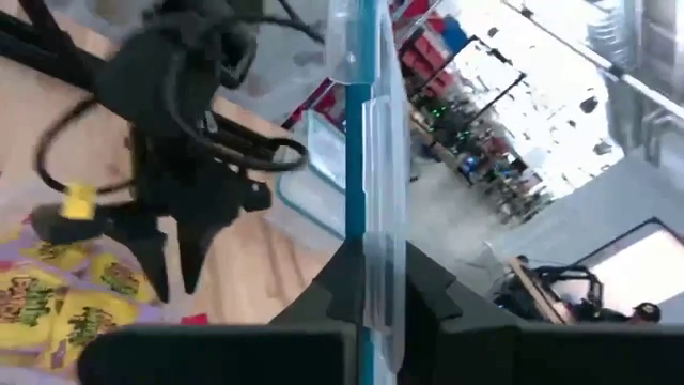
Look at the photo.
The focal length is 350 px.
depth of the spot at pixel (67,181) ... 397 millimetres
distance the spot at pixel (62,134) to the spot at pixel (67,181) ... 81 millimetres
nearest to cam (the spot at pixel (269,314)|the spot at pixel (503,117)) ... the spot at pixel (269,314)
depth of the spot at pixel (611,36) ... 3561 millimetres
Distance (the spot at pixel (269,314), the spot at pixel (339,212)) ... 221 millimetres
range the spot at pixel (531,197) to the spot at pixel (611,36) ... 1849 millimetres
